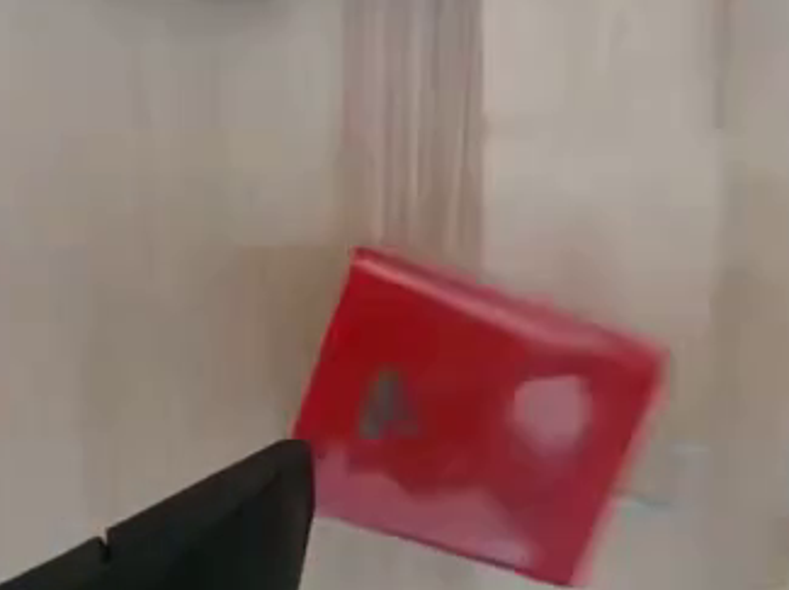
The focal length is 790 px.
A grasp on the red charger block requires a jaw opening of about 2.2 in.
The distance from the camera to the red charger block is 5.1 in.
